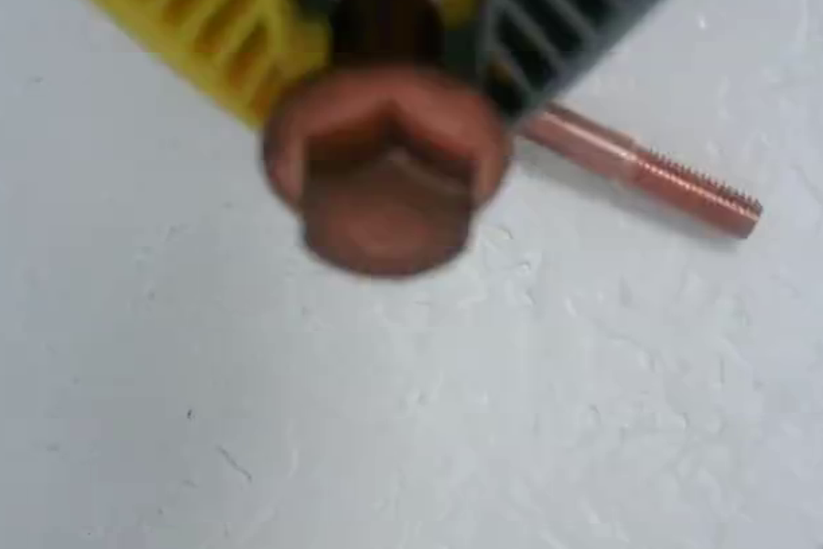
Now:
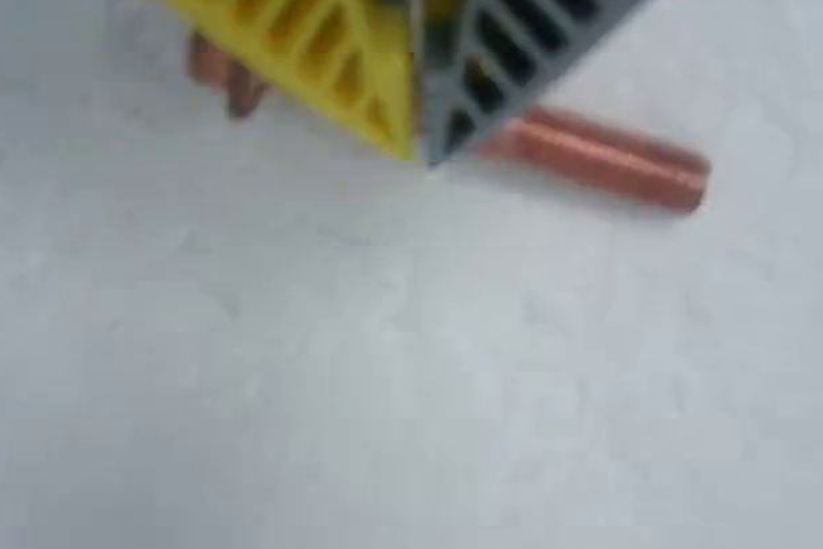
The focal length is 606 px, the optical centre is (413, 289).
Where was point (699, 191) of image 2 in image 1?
moved
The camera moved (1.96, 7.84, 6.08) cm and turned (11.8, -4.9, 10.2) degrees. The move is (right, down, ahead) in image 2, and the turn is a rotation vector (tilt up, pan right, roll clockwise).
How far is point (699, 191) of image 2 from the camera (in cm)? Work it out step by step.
In image 1: it moved, so can't triangulate
Depth by eye ≈ 16.7 cm
